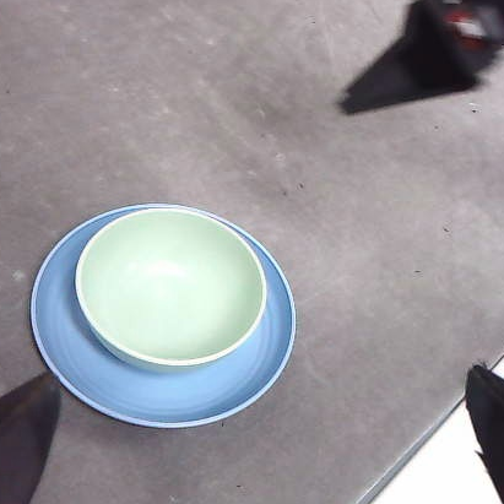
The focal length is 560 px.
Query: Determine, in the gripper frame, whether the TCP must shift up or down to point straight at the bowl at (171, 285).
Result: down
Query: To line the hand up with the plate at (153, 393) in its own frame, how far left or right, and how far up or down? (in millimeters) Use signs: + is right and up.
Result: [-81, -164]
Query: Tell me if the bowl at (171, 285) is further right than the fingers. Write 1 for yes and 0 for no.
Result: 0
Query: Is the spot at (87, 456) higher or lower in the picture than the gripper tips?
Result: lower
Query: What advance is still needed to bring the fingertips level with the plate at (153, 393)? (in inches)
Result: 9.2
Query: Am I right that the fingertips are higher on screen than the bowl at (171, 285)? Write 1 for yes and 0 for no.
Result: 0
